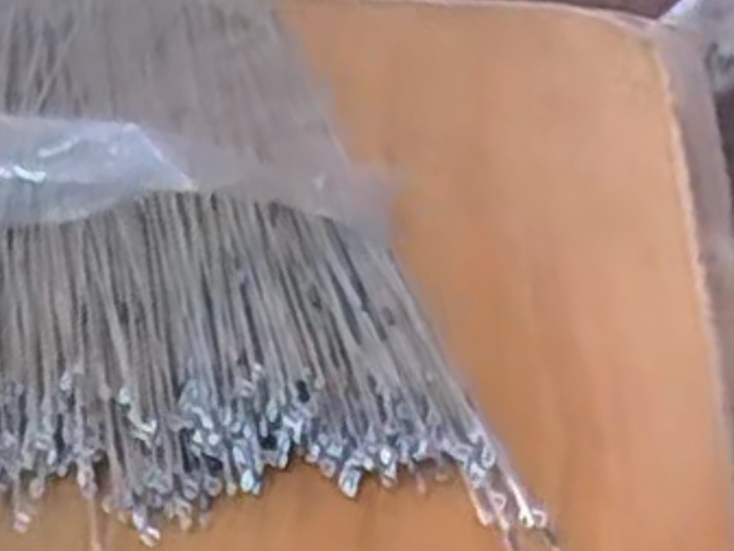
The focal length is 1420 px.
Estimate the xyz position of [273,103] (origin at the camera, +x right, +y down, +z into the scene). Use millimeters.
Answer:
(-25, -47, 385)

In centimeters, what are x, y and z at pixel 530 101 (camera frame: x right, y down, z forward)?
(4.8, -5.2, 42.5)

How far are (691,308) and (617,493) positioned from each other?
0.064 m

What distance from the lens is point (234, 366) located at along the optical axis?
32.5cm

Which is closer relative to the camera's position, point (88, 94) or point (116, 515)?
point (116, 515)

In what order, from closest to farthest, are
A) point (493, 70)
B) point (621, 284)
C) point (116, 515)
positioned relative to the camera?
point (116, 515), point (621, 284), point (493, 70)

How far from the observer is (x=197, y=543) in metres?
0.309

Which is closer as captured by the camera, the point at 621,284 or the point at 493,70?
the point at 621,284

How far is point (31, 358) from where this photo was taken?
320mm

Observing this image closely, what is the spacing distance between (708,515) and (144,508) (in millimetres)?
126

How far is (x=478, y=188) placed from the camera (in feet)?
1.276

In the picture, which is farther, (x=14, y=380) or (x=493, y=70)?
(x=493, y=70)

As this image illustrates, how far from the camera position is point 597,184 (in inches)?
15.67

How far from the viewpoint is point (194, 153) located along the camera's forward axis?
0.338 meters

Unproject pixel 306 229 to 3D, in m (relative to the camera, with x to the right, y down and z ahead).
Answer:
(-0.015, -0.011, 0.351)

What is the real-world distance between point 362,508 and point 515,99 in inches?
6.10

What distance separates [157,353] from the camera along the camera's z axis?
0.331 meters

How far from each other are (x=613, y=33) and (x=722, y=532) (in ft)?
0.598

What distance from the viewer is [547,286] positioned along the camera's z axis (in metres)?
0.366

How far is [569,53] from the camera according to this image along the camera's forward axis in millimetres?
436

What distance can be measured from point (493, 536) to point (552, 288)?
0.078 m

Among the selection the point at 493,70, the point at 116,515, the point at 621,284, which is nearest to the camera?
the point at 116,515

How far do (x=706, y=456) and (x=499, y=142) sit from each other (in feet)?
0.381
